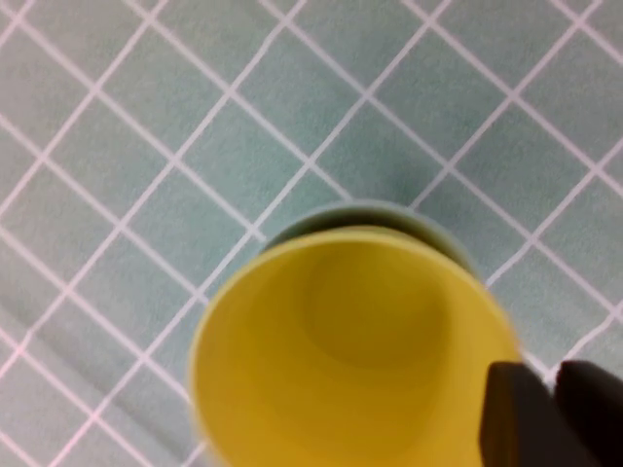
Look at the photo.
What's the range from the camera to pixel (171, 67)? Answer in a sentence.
The distance from the camera to pixel (171, 67) comes out to 0.273 m.
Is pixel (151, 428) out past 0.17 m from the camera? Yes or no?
yes
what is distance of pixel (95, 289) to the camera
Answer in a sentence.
In camera coordinates, pixel (95, 289) has a depth of 0.285 m.
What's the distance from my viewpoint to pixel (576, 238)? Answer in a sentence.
In camera coordinates, pixel (576, 238) has a depth of 0.264 m.
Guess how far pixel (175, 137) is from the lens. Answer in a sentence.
The scene depth at pixel (175, 137) is 0.276 m.
